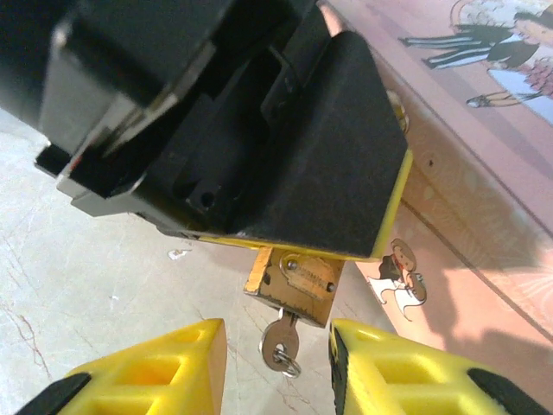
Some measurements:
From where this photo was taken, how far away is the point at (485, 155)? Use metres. 0.102 m
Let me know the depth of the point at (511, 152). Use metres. 0.105 m
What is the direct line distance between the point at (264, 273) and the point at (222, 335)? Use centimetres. 1.9 cm
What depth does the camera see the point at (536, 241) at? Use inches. 3.4 in
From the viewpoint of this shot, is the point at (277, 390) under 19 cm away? Yes
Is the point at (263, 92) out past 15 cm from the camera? No
